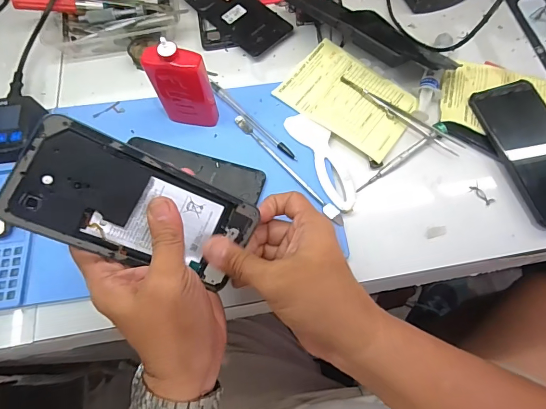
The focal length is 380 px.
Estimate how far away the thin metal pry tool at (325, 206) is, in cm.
41.1
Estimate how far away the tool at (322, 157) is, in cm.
41.8
